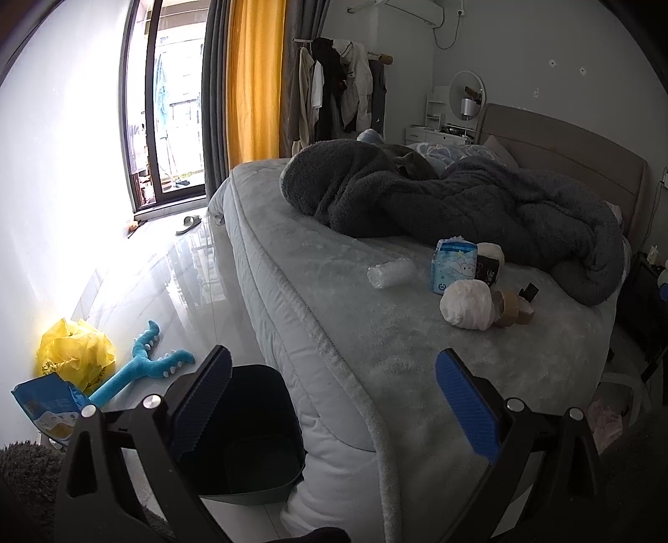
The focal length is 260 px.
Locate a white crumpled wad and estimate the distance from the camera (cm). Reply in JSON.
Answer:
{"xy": [468, 304], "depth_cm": 24.8}

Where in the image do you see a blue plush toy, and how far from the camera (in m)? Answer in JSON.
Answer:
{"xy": [142, 368], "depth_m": 0.608}

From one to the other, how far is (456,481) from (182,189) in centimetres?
250.2

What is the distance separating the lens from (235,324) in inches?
34.08

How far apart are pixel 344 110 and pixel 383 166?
1.758 metres

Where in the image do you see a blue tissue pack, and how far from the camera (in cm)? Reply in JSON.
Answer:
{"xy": [455, 265], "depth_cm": 31.2}

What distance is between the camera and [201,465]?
353 millimetres

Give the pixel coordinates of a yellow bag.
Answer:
[75,355]

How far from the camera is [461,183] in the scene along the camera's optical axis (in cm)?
51.0

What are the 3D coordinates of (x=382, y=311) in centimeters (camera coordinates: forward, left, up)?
(28.5, -5.6, -3.9)

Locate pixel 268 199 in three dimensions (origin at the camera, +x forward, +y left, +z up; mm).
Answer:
(640, 167, 204)

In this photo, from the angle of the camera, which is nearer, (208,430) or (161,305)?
(208,430)

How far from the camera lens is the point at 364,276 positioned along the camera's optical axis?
0.348 meters

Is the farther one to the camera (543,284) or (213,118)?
(213,118)

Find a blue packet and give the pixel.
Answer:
(50, 409)

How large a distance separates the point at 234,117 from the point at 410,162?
1.544 m

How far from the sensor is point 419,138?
2166mm

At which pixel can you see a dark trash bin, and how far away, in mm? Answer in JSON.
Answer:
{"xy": [251, 430], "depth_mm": 497}

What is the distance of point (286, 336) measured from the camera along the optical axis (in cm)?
32.2

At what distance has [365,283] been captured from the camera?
0.333 meters

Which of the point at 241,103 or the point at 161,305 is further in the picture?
the point at 241,103

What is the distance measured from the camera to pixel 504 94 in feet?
4.709

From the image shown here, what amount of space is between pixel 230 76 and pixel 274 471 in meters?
2.155
